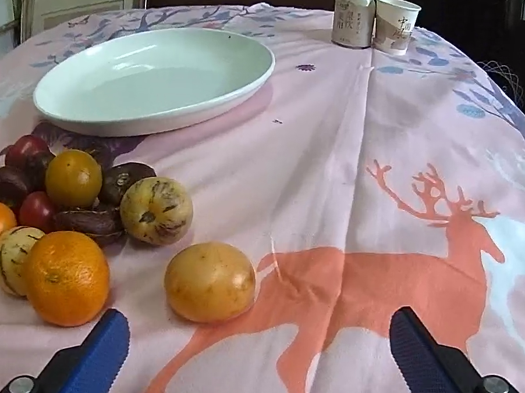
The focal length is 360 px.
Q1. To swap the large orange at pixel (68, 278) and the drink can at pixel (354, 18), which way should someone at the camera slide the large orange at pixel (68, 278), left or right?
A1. right

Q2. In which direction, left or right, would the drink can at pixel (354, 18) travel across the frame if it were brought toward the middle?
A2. left

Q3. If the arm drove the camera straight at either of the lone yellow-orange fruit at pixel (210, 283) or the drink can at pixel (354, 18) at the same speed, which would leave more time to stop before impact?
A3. the drink can

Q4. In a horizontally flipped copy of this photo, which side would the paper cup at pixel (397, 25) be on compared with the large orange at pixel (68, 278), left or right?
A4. left

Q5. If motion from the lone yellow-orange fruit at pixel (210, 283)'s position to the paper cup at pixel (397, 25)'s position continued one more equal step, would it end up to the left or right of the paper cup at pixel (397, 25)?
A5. right

